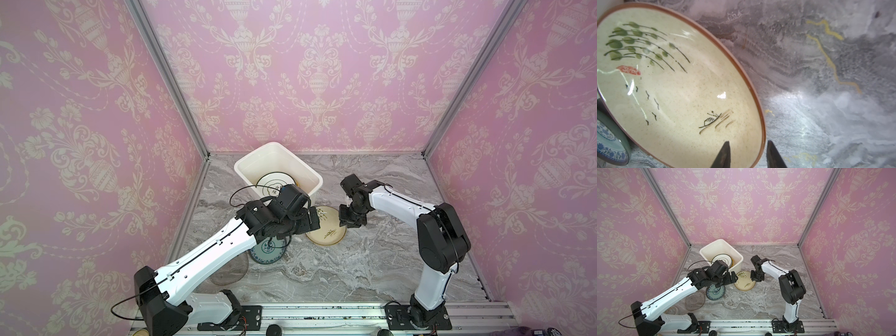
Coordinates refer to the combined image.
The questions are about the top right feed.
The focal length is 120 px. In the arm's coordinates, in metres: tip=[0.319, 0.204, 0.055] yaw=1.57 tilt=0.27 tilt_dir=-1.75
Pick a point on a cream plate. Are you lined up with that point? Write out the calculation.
Cream plate: at (675, 84)
Going straight down, the gripper lands at: (752, 127)
Error right in the image ~ -0.090 m
Error up in the image ~ 0.023 m
Image right, in the arm's axes = (cos(yaw), sin(yaw)) = (cos(1.57), sin(1.57)) = (0.001, 1.000)
Image up, in the arm's axes = (-sin(yaw), cos(yaw)) = (-1.000, 0.001)
Move = error right * image right + error up * image up = -0.090 * (0.001, 1.000) + 0.023 * (-1.000, 0.001) = (-0.023, -0.090) m
Target = tip + move = (0.319, 0.204) + (-0.023, -0.090) = (0.296, 0.114) m
Distance to move = sqrt((-0.023)**2 + (-0.090)**2) = 0.093 m
Lined up (within 0.02 m)? 0.093 >= 0.02, so no
